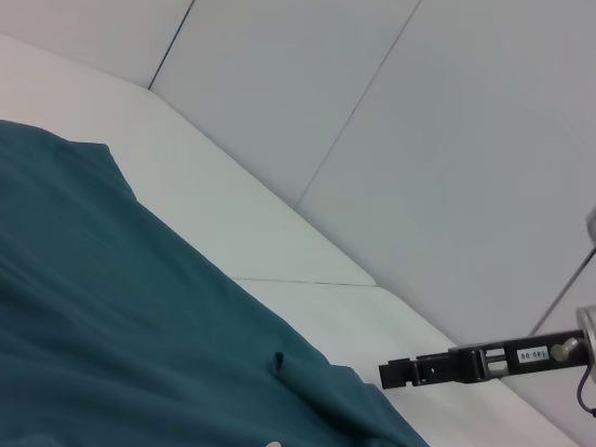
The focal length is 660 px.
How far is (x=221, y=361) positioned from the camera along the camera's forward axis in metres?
0.464

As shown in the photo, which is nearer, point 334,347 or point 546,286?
point 334,347

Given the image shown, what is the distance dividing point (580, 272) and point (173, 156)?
1.763 feet

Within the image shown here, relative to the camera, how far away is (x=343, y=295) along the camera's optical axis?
30.69 inches

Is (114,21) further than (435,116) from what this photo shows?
Yes

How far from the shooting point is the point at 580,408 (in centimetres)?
78.1

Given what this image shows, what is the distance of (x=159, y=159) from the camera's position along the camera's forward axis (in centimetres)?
84.5

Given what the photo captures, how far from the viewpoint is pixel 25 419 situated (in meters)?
0.314

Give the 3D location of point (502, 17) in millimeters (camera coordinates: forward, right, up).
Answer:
(874, 267, 269)

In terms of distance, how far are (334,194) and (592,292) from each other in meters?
0.377

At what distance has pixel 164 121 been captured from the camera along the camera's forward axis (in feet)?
3.422

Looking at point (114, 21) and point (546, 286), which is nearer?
point (546, 286)

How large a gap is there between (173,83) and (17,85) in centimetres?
41.7

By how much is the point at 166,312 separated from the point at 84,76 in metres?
0.633

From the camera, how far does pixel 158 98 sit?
1.161 metres

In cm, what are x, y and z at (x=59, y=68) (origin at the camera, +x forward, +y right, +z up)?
(95.8, -34.8, 22.7)

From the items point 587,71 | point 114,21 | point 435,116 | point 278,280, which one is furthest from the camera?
point 114,21

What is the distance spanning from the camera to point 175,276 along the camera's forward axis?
21.73 inches

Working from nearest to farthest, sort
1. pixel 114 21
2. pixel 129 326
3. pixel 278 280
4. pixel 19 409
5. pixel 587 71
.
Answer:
pixel 19 409, pixel 129 326, pixel 278 280, pixel 587 71, pixel 114 21

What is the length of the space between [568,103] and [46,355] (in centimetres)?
69.1

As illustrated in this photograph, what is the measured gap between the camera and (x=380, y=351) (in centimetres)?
68.0

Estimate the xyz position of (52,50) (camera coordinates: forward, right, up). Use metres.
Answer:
(1.010, -0.379, 0.268)
